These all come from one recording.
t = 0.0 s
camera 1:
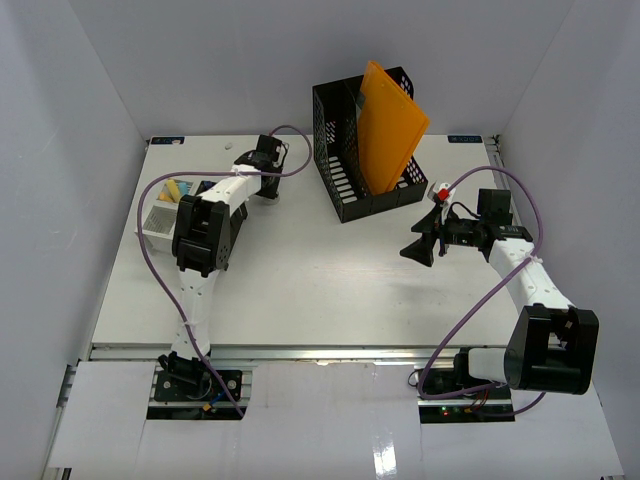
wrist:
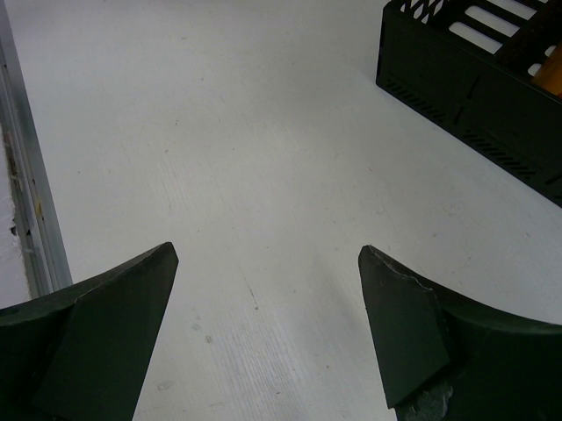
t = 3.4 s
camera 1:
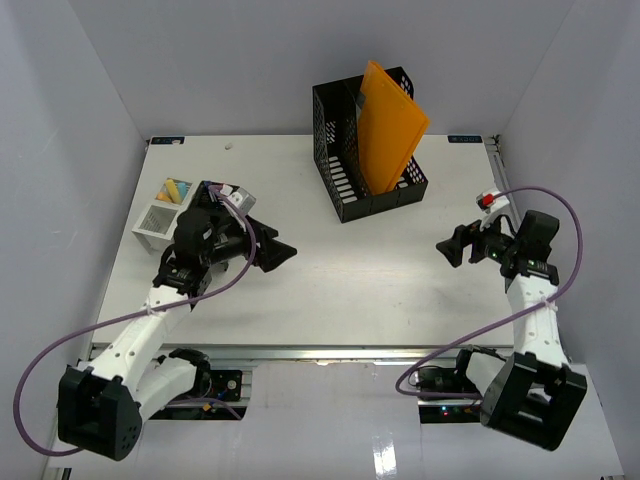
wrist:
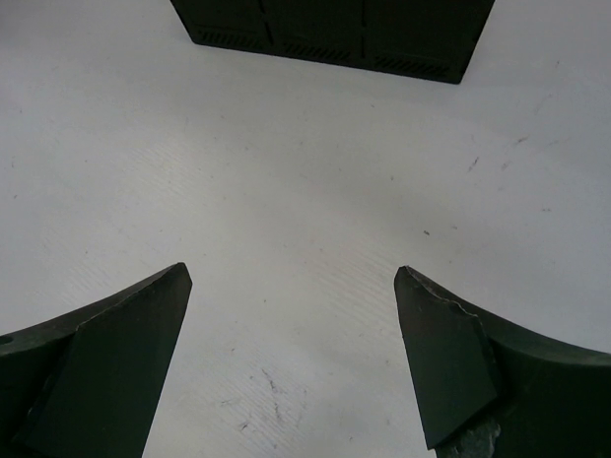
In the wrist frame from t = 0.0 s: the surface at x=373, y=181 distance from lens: 30cm
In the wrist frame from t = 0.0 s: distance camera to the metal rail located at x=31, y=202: 39cm
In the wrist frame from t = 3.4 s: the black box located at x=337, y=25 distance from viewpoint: 30cm
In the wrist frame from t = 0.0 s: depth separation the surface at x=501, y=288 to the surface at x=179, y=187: 8cm
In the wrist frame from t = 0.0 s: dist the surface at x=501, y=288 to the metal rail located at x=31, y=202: 47cm
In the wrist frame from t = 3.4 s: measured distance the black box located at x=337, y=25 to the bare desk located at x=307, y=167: 11cm
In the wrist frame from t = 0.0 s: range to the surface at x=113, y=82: 39cm
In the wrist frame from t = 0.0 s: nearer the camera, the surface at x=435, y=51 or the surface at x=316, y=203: the surface at x=435, y=51
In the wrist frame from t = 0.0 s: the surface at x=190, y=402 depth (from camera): 28cm
